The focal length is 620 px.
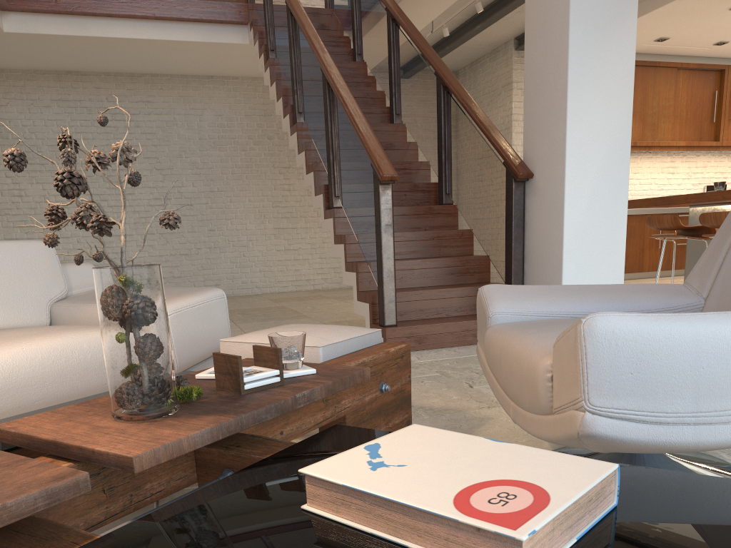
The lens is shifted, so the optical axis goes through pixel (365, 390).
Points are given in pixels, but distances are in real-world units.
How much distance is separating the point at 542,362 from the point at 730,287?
31.0 inches

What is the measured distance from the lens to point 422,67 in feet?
16.4

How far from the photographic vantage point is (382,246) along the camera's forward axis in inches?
146

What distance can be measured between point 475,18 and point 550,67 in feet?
13.2

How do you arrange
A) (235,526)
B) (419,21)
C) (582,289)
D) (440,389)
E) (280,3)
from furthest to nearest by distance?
(419,21) > (280,3) > (440,389) > (582,289) > (235,526)

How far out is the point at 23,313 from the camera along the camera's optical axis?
257cm

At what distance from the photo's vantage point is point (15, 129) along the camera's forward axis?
7586mm

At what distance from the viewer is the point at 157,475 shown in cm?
118

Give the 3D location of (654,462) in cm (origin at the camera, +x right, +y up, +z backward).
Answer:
(77, -19, -166)

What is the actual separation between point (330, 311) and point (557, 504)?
5.70 metres

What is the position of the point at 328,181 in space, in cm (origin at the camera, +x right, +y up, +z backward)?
(-30, 166, -496)

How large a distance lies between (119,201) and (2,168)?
1.36 m

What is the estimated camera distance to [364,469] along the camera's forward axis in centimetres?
81

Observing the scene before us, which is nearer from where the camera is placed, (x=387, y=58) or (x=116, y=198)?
(x=387, y=58)

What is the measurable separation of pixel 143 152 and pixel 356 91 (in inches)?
141

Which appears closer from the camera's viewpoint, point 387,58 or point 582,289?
point 582,289

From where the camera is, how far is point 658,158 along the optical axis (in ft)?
28.7

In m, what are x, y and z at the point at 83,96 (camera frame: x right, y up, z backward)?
(-3.51, 3.65, -7.74)

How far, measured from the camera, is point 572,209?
142 inches

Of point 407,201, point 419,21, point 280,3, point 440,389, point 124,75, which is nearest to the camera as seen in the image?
point 440,389

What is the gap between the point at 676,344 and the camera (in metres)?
1.17

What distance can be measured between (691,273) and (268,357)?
139 cm

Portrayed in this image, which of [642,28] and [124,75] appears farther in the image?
[124,75]
